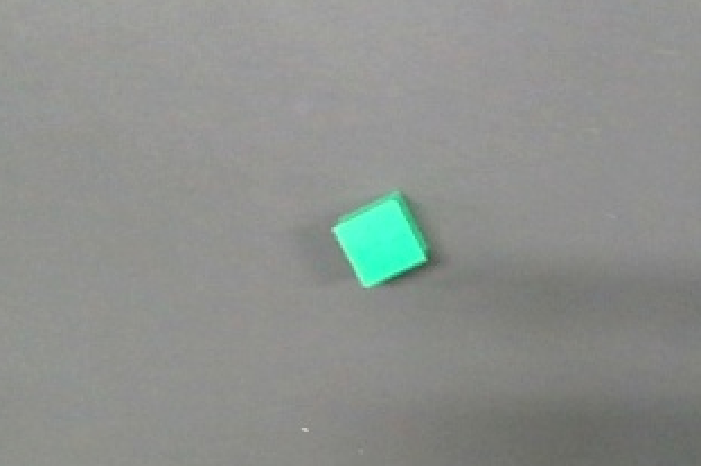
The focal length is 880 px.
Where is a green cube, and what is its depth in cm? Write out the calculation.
Pixel: (379, 237)
Opposite edges: (348, 258), (415, 224)
Apparent span = sqrt((415 - 348)**2 + (258 - 224)**2) = 75 px
Physical span ~ 3.9 cm
Distance = focal length * physical span / apparent span = 880 * 3.9 / 75 = 45.8 cm
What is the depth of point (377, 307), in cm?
48.7
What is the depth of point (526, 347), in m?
0.494
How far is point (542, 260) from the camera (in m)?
0.481
